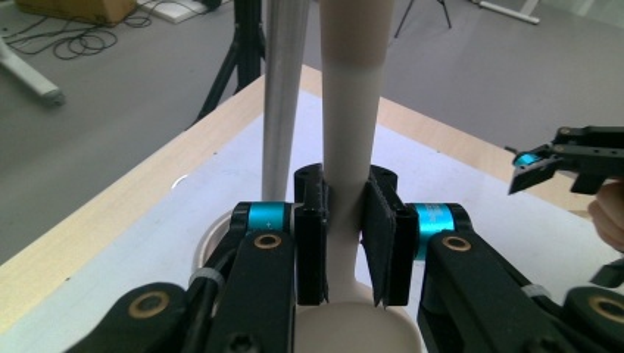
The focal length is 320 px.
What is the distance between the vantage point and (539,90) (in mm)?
1968

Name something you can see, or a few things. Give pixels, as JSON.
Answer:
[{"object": "spatula", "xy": [352, 111]}]

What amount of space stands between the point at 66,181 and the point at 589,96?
2.803 m

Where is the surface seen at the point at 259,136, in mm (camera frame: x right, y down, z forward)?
(-74, -57, 448)

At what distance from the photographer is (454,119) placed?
164.3 centimetres

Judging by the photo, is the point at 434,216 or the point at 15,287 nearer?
the point at 434,216

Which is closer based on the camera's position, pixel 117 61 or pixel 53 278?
pixel 53 278

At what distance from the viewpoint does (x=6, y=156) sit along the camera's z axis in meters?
1.119

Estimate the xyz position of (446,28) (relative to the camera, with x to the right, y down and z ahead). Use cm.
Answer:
(101.8, -112.2, 240.7)

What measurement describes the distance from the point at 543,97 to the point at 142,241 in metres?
2.310

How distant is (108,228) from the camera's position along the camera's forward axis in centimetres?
33.6

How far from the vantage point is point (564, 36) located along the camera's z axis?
103.32 inches

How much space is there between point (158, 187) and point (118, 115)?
116.5 cm

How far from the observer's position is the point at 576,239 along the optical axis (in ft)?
1.332

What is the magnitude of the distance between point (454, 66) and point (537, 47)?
37.10 inches

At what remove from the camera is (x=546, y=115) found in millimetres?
1796

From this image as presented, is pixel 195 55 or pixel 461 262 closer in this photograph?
pixel 461 262

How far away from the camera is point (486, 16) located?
267.8 centimetres
